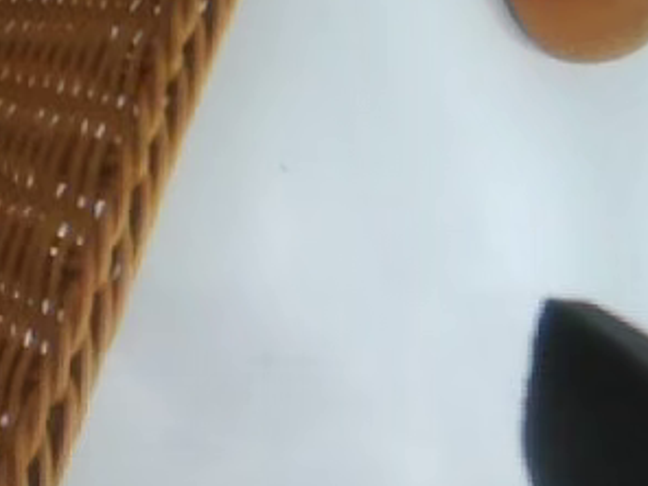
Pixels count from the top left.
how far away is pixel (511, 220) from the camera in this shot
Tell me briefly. The depth is 46.1 centimetres.
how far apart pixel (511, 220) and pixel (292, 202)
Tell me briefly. They're about 11.3 centimetres apart.
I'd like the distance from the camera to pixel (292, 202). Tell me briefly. I'd say 38.5 centimetres.
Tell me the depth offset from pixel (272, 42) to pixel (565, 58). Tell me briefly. Just about 8.6 centimetres.
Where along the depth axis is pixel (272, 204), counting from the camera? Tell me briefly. Looks like 38.1 centimetres.
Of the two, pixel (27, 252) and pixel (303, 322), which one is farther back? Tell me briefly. Pixel (303, 322), by depth.
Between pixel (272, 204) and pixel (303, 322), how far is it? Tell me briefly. Straight line: 4.5 centimetres.
